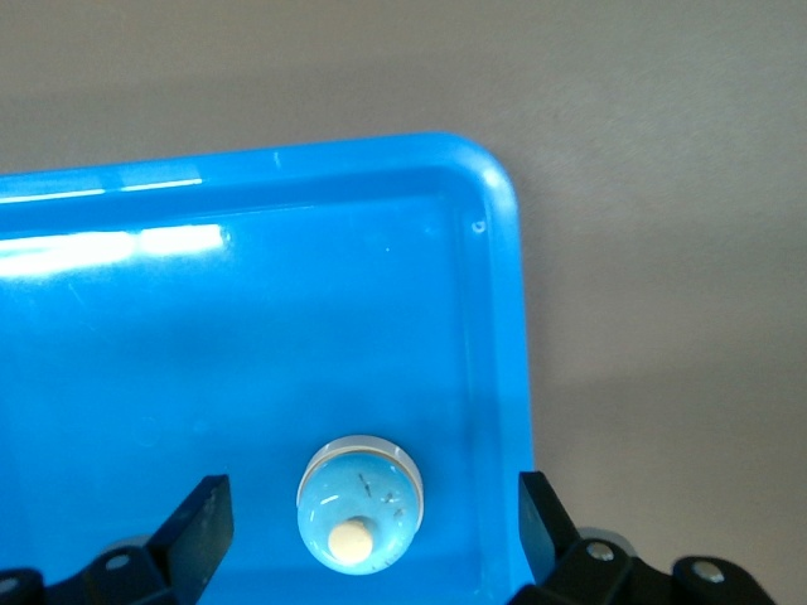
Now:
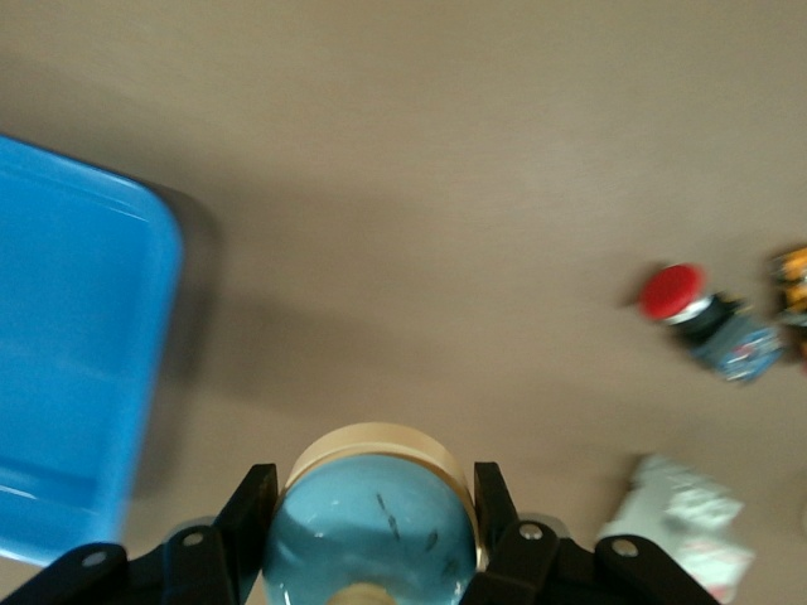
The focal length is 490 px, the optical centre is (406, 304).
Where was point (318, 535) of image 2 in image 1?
moved
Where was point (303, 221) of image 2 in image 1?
[618, 121]
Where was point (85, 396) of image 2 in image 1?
[427, 450]
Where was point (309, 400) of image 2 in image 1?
[696, 341]
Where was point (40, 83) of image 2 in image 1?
[273, 95]
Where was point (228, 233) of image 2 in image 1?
[535, 175]
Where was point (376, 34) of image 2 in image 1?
out of view
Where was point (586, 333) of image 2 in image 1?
out of view
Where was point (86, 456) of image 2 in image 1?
[448, 528]
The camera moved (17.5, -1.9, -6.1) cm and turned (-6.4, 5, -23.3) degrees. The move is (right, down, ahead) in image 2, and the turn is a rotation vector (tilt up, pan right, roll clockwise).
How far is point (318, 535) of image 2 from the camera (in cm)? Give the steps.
In image 1: it moved, so can't triangulate
Estimated depth ≈ 12.3 cm
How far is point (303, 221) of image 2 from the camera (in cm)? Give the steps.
In image 1: (618, 121)
Lens distortion: small
With the camera's turn undone = (618, 121) rotated by (6.4, -5, 23.3) degrees = (642, 158)
Shift in x = 642 − 303 = 339 px
Pixels from centre = 642 − 406 = 236 px
Depth = (focal length × move right − pixels from centre × move ahead) / shift = (490 × 17.5 − 236 × (-6.1)) / 339 = (8575 − (-1439.6)) / 339 = 10014.6 / 339 = 29.5 cm
